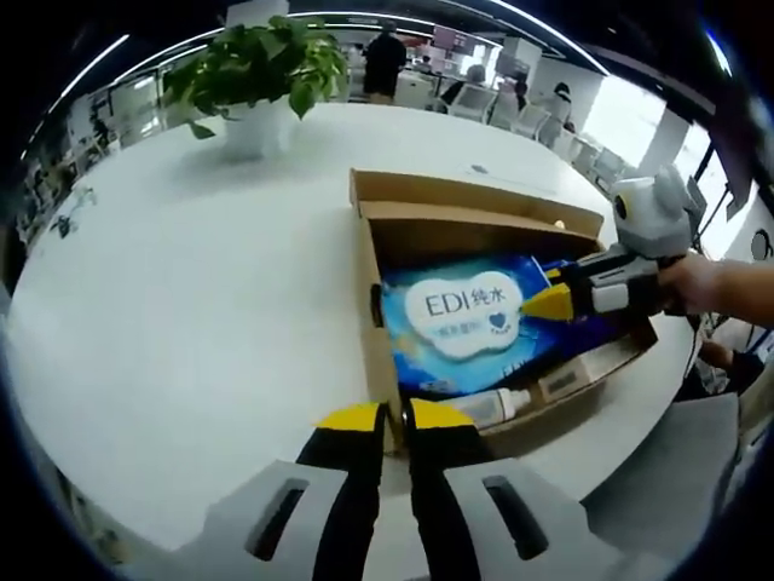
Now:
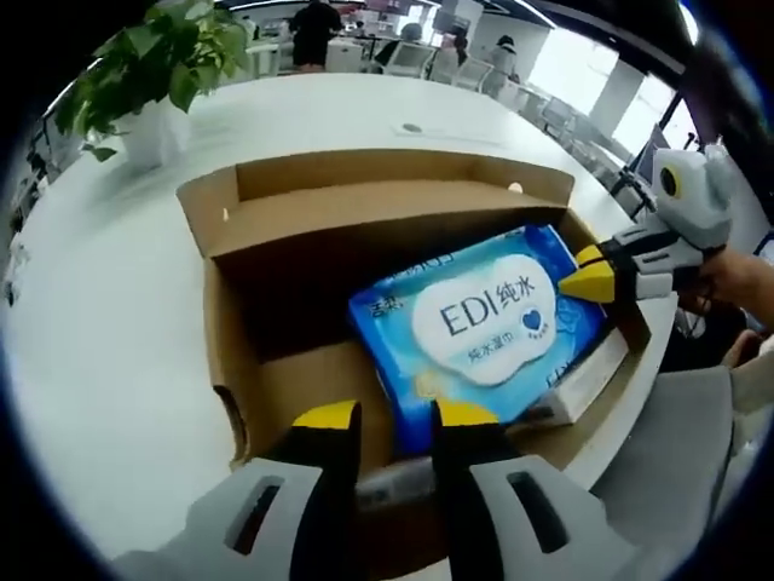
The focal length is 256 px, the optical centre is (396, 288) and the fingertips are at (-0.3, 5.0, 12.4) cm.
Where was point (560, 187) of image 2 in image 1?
[592, 224]
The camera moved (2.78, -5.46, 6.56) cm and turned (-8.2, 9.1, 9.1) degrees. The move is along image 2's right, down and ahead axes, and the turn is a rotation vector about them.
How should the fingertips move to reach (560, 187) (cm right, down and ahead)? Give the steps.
Match in image 1: (592, 224)
Lens distortion: too large to triangulate
Depth by eye ~ 21.4 cm
Right of the camera ~ 17.3 cm
Down from the camera ~ -10.7 cm
Offset = (right, down, depth) - fingertips = (17.3, -10.7, 21.4) - (-0.3, 5.0, 12.4) = (17.6, -15.7, 9.0) cm
Between the fingers? no
